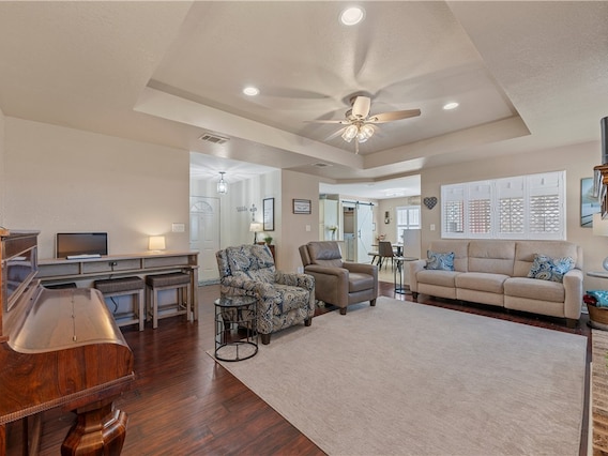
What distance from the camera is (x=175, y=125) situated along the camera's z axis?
3100 mm

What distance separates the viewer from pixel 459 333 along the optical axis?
3299mm

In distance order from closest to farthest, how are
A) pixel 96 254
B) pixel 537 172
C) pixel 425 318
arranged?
pixel 96 254
pixel 425 318
pixel 537 172

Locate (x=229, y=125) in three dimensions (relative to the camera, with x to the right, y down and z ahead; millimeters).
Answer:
(-930, -1262, 3460)

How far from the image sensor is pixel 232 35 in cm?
208

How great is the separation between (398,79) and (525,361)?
2.83 metres

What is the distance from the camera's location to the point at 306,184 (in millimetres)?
6241

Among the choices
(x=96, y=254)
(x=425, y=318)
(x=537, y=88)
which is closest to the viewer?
(x=537, y=88)

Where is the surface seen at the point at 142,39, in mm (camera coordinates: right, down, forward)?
(-1024, -1195, 1745)

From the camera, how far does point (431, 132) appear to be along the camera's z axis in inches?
171

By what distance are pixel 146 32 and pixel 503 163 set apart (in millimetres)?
5270

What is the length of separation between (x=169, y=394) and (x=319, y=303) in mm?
2640

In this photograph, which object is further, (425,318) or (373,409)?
(425,318)

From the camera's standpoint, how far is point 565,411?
6.29ft

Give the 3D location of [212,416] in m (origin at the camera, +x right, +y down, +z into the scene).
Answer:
(-0.59, 1.21, 1.79)

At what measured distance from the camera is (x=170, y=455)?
58.2 inches

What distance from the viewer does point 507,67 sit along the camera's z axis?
2.23 meters

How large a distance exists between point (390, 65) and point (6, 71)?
9.88 feet

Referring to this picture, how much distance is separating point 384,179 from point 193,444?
6.11 metres

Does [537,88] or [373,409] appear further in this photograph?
[537,88]

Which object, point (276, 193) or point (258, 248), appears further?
point (276, 193)

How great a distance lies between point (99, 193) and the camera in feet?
10.9

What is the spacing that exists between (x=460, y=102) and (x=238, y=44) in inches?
101
